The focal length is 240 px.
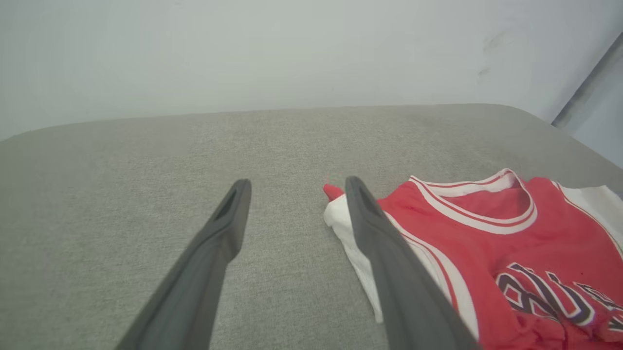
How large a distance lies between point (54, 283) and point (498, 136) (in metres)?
0.623

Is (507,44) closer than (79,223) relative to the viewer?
No

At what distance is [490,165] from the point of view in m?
0.343

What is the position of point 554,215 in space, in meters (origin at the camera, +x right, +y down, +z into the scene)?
(0.284, 0.056, 0.261)

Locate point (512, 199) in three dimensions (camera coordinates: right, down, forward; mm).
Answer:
(244, 38, 277)

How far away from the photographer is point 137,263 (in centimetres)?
20.3

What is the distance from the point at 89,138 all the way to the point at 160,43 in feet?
0.841

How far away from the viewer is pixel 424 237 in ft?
0.701

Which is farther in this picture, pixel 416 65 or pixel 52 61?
pixel 416 65

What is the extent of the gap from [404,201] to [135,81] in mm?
601

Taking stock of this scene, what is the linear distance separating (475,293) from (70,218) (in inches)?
14.60

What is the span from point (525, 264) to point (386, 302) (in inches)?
9.46

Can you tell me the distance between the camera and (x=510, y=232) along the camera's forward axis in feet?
0.797

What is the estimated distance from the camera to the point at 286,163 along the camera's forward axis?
312mm

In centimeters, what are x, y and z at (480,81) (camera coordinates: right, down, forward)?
(53.7, -27.0, 72.9)

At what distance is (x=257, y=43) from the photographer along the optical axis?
20.71 inches

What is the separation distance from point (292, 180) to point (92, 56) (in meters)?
0.524

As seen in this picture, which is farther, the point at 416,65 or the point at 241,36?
the point at 416,65

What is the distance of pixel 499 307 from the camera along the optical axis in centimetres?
15.5

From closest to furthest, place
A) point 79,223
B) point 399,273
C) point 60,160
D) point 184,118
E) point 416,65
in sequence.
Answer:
point 399,273
point 79,223
point 60,160
point 184,118
point 416,65

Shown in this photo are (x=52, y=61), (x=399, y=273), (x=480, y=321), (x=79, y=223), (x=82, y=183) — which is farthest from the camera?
(x=52, y=61)

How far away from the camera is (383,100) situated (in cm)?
69.4

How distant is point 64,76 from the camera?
0.478 metres
